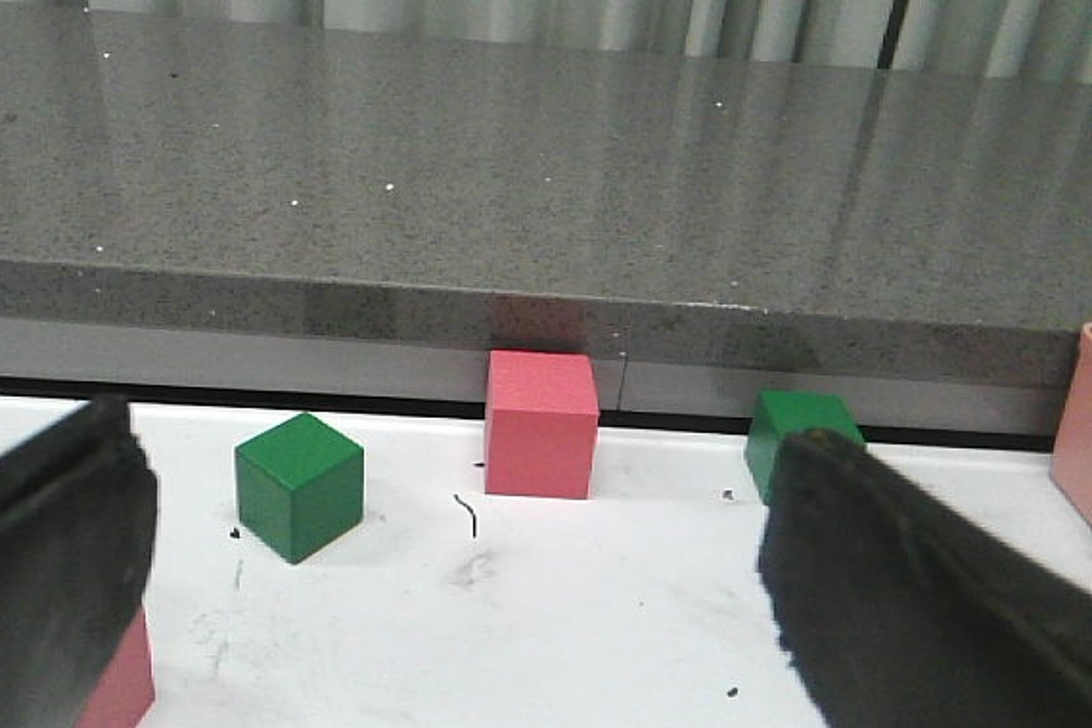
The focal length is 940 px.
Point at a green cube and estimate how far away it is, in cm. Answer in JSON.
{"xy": [297, 470], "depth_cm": 47.2}
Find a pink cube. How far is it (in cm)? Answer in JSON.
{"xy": [541, 432], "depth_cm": 51.7}
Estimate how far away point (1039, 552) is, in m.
0.525
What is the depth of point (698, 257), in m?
0.617
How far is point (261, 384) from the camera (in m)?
0.600
